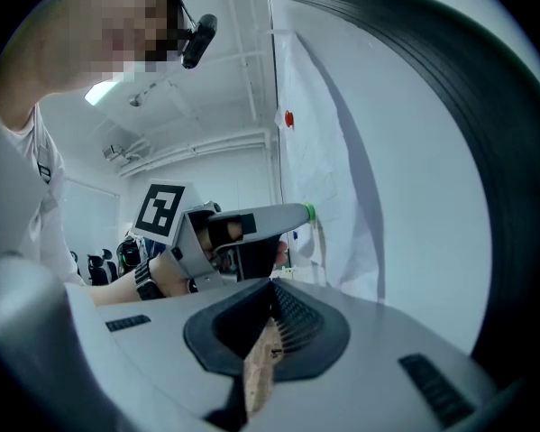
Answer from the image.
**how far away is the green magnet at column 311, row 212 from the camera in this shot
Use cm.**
Maybe 14.9 cm.

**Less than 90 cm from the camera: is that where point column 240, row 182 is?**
No

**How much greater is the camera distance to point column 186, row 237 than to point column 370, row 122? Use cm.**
About 6.7 cm.

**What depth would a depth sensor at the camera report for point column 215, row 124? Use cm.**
210.1 cm, roughly.

